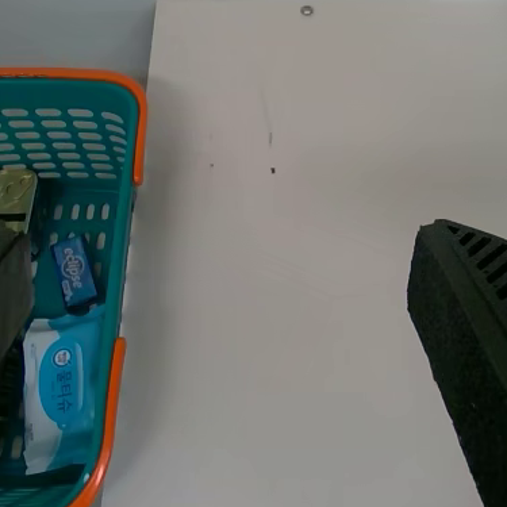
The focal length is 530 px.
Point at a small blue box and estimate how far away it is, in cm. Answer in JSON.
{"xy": [72, 261], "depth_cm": 57.5}
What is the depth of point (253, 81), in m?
0.543
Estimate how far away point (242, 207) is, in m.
0.482
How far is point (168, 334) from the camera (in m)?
0.431
